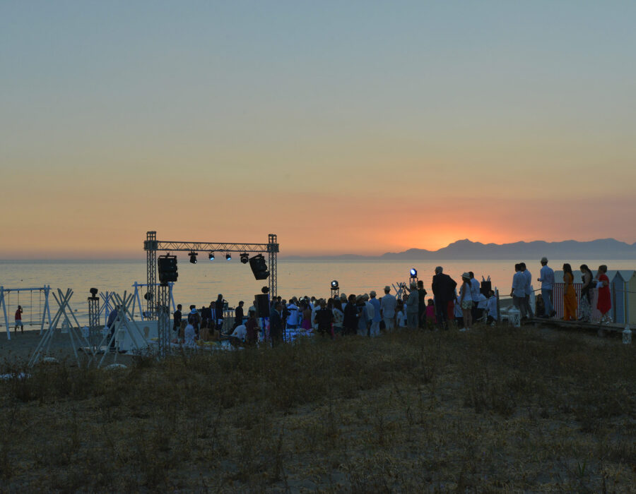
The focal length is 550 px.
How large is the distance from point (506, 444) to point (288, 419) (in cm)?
298

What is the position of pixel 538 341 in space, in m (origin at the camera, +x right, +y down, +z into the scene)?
(5.34, 2.28, 13.41)

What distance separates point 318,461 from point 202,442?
5.30 feet

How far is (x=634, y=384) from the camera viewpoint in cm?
918

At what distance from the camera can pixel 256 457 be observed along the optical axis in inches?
245

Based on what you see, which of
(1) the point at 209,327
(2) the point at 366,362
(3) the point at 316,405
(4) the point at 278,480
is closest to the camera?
(4) the point at 278,480

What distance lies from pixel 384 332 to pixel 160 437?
1010cm

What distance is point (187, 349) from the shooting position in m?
14.7

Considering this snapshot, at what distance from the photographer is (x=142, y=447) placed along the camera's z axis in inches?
261

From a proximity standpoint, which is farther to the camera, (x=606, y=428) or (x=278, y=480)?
(x=606, y=428)

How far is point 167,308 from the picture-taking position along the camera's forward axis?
1647 cm

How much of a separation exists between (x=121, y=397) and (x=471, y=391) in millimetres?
5722

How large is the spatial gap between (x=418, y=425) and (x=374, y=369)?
3.13 metres

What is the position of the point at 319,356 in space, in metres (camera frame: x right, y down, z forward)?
(0.04, 2.30, 11.61)

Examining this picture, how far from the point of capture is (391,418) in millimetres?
7734

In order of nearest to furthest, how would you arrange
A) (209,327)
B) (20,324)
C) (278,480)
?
(278,480), (209,327), (20,324)

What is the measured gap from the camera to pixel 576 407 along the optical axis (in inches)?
314

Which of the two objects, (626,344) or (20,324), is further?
(20,324)

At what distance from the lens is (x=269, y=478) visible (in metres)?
5.66

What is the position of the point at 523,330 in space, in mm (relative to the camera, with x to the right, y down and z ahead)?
(5495, 2242, 14836)

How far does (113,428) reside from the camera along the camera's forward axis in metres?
7.60

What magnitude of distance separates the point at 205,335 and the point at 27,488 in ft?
46.3
